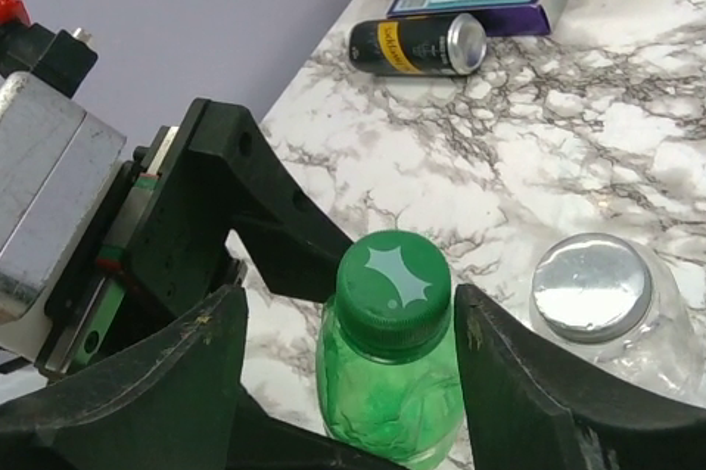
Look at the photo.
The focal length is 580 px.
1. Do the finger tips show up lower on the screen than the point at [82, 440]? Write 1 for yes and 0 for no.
0.
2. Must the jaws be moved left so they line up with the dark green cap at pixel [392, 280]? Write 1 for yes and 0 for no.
0
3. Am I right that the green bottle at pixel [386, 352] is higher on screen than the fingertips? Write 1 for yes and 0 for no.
0.
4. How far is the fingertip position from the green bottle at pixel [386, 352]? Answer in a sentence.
Right now, the green bottle at pixel [386, 352] is 17 mm from the gripper tips.
